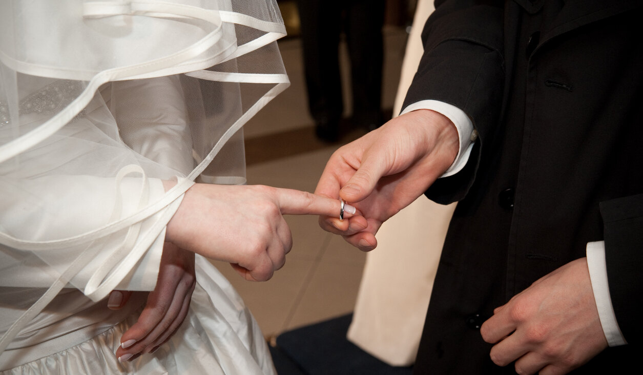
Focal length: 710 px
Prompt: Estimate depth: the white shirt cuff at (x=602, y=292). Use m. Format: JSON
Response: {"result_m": 0.574}

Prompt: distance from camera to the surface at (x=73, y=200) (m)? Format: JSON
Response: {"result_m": 0.519}

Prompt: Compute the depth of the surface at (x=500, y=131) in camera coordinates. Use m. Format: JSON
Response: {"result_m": 0.728}

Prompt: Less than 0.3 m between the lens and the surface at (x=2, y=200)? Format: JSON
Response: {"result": false}

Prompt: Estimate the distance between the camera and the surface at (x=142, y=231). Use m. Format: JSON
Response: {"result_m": 0.527}

